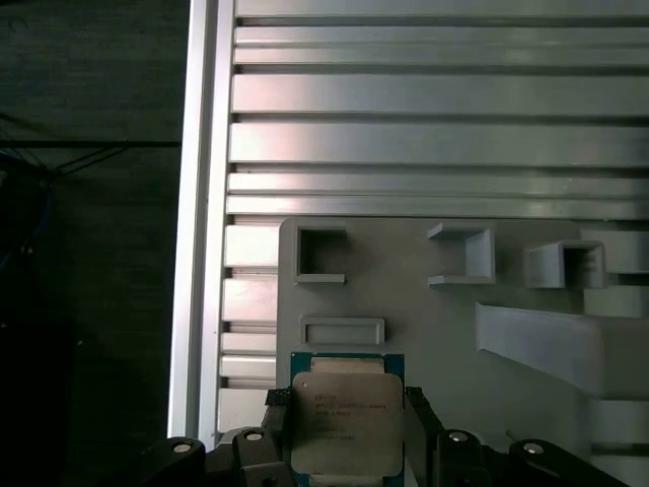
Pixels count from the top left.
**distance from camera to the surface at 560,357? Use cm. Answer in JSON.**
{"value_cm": 16.9}

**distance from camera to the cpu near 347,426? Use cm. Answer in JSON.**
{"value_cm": 15.1}

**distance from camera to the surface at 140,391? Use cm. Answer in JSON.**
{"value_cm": 110.9}

